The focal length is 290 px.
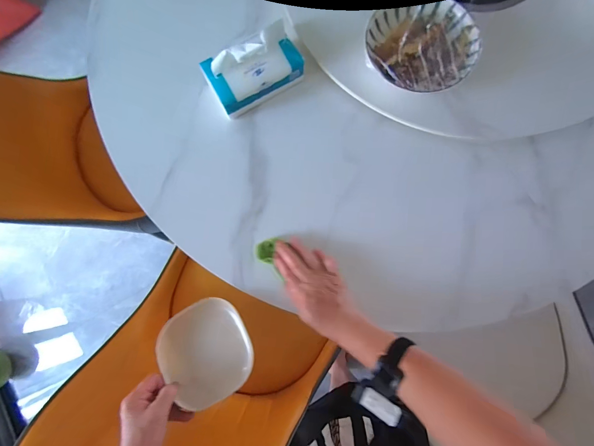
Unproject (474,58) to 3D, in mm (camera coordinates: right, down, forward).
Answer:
(286, -265, 468)

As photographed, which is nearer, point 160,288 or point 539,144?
point 539,144

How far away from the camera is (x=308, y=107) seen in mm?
523

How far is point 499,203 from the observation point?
49.9 centimetres

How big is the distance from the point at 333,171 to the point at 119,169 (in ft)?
1.277

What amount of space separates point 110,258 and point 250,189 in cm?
110.0

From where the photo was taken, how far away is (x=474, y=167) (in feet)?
1.632

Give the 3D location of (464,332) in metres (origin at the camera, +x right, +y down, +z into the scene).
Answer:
(0.270, 0.176, 0.467)

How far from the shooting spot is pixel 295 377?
2.613 ft

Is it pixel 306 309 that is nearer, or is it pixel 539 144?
pixel 306 309

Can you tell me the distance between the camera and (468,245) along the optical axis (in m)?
0.487

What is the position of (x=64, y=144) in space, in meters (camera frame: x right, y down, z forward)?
(-0.679, -0.229, 0.847)

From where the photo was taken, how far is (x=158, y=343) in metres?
0.455

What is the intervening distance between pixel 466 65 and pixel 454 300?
381mm

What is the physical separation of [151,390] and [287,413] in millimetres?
368

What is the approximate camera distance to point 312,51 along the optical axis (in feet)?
1.740

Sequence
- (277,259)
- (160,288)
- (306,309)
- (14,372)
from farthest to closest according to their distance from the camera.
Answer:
(14,372) → (160,288) → (277,259) → (306,309)

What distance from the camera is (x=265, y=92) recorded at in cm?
51.9

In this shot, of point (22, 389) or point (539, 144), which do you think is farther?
point (22, 389)

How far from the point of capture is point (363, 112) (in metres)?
0.517

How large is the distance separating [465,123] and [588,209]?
0.804 ft

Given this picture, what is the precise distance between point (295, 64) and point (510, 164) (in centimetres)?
40.9

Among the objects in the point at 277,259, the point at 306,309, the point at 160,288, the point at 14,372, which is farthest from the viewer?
the point at 14,372
